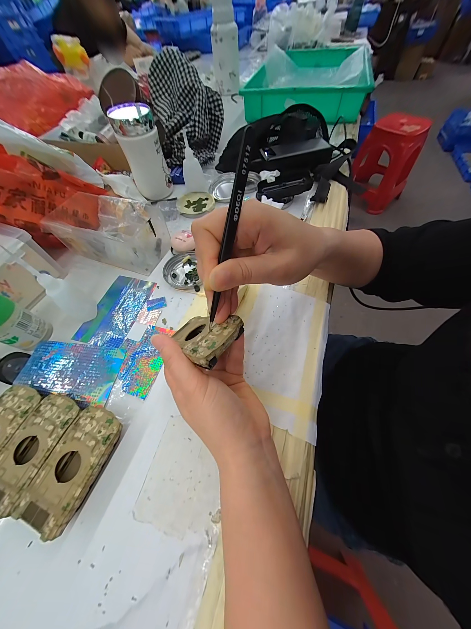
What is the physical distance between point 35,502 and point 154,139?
532 mm

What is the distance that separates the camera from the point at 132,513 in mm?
193

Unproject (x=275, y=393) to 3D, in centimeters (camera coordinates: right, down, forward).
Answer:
(4.7, 9.4, 23.7)

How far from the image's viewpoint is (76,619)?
163 millimetres

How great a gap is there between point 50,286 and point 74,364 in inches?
4.10

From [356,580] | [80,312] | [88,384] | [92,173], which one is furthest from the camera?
[356,580]

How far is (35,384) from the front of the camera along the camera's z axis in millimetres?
250

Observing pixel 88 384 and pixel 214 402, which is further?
pixel 88 384

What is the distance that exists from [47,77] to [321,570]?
147.0 centimetres

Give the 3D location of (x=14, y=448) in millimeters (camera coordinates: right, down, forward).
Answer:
(-225, 137, 205)

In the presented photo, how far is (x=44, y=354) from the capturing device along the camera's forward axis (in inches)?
10.62

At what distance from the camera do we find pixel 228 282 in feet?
0.455

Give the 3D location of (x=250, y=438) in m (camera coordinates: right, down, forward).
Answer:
(0.011, 0.092, 0.150)

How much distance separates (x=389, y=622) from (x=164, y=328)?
0.865 m

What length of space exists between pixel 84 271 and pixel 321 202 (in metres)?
0.466

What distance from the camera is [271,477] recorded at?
149 mm

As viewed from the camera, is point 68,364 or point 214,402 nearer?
point 214,402

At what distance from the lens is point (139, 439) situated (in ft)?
0.734

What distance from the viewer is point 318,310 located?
0.291 meters

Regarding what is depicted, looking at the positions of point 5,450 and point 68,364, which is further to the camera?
point 68,364

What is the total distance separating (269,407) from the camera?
0.230 m

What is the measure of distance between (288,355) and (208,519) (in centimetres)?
18.2

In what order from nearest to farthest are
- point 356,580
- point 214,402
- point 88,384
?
point 214,402, point 88,384, point 356,580
